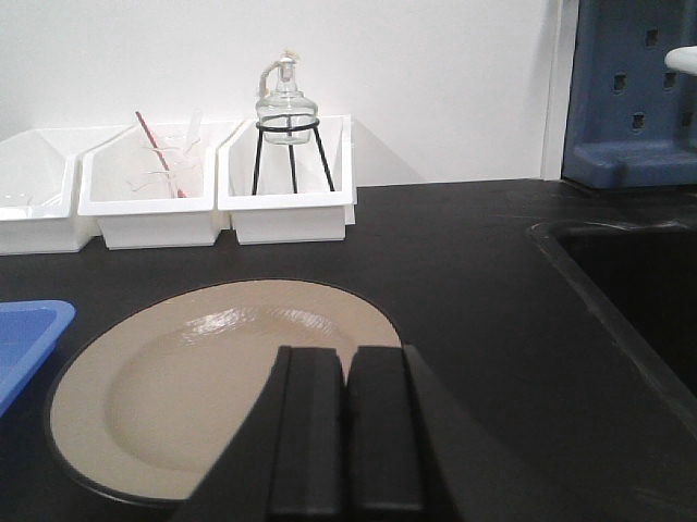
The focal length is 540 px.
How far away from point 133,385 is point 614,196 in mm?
639

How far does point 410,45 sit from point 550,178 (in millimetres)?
285

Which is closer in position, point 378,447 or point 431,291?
point 378,447

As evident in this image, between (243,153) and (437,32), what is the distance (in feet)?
1.024

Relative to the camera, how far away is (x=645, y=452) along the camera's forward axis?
1.067 ft

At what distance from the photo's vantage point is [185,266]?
592mm

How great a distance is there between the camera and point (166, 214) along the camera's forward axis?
623mm

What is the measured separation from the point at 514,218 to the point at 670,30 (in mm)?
314

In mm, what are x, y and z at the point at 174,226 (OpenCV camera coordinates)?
(-204, -20, 634)

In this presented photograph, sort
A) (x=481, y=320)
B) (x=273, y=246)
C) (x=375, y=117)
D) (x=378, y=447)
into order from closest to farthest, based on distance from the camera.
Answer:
(x=378, y=447) → (x=481, y=320) → (x=273, y=246) → (x=375, y=117)

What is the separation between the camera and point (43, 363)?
437 mm

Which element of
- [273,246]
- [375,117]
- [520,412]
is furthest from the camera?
[375,117]

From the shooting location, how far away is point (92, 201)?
62.1 cm

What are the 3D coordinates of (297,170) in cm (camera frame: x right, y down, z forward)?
(-7.1, -10.3, 75.5)

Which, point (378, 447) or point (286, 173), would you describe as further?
point (286, 173)

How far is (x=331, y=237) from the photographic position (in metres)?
0.641

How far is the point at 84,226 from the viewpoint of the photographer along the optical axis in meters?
0.657

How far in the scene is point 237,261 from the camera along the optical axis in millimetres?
599

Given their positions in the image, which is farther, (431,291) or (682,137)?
(682,137)

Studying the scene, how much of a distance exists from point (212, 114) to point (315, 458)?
29.84 inches

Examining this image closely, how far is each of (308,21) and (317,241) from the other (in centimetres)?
31.3

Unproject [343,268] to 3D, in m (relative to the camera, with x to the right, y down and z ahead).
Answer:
(-0.005, 0.026, 0.571)

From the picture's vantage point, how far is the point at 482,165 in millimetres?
809
